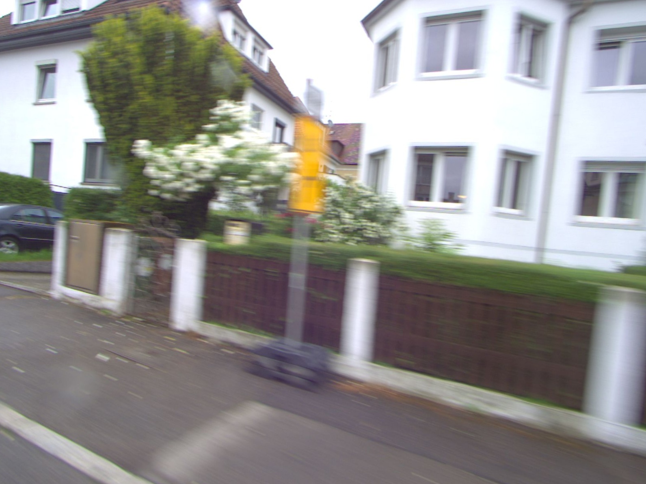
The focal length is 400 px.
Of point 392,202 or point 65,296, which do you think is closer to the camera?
point 65,296

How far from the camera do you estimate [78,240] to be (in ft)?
20.2

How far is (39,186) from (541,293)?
559 inches

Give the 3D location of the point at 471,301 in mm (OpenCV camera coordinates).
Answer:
(1393, 539, 3812)

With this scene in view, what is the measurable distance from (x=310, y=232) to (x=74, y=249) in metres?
3.74

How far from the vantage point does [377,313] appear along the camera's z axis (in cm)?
417

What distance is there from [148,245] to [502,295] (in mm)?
5020

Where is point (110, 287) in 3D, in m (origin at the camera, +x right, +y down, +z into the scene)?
(-3.15, 0.65, 5.79)

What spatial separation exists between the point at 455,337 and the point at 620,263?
7966 millimetres

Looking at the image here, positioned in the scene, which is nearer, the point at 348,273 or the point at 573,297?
the point at 573,297

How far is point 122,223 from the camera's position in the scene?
6.68 m

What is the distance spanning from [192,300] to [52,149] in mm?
13286

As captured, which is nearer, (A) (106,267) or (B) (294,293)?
(B) (294,293)

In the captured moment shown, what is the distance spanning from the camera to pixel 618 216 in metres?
10.8

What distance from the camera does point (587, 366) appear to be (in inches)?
135

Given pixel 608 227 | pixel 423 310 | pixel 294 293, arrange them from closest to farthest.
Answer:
pixel 423 310 < pixel 294 293 < pixel 608 227

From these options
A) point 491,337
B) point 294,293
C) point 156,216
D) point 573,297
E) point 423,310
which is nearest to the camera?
point 573,297

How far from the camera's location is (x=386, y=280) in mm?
4160

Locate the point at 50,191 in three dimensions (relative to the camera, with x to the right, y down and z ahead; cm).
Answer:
(-894, -159, 1283)

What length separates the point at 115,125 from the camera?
21.2 ft

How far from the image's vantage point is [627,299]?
3.31 metres

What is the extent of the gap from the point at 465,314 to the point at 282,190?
334 centimetres

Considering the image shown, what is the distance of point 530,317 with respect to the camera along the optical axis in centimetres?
382
